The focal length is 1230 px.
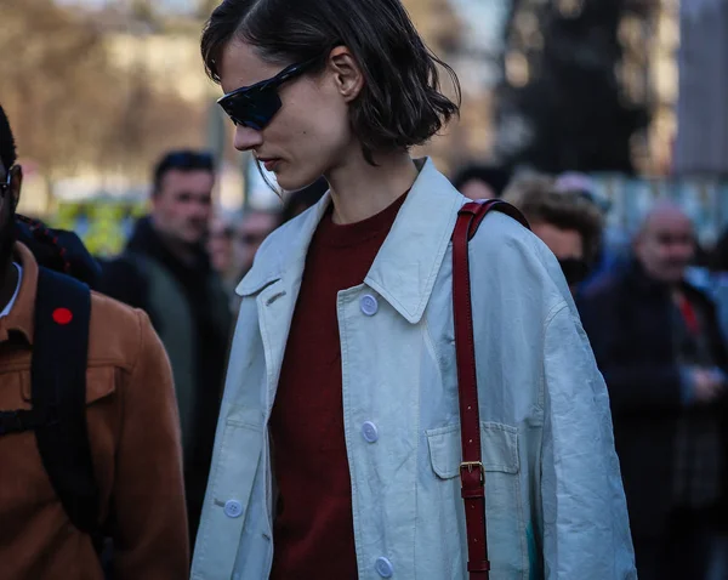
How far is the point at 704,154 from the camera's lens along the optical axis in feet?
75.8

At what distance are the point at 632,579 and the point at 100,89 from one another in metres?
32.2

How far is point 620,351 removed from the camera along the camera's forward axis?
5.73 m

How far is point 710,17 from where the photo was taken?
22.7 m

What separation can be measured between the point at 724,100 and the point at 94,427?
20976 millimetres

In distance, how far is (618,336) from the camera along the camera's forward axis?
5738 millimetres

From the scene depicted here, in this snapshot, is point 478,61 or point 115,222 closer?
point 115,222

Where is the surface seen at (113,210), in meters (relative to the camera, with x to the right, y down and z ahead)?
(-3.46, -1.10, 16.94)

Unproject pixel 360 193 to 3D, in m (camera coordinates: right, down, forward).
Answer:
(-0.01, -0.20, 2.59)

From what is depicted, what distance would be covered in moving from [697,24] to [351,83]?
22493 millimetres

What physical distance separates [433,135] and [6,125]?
3.10 feet

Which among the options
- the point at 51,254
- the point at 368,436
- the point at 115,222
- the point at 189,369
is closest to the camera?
the point at 368,436

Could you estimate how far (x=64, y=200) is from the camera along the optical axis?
18.1 meters

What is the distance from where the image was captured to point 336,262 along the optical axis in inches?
104

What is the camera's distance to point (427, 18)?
121 ft

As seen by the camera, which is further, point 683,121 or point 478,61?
point 478,61

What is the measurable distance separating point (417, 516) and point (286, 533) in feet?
1.20

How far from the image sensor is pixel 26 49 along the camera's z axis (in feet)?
93.9

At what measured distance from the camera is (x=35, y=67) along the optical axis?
29.5 metres

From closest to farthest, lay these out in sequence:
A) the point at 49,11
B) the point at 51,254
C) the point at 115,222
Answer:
the point at 51,254 < the point at 115,222 < the point at 49,11

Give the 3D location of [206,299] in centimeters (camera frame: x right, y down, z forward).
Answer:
(-75, 4, 583)

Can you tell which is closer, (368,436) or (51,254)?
(368,436)

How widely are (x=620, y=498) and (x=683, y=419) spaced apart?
3709 mm
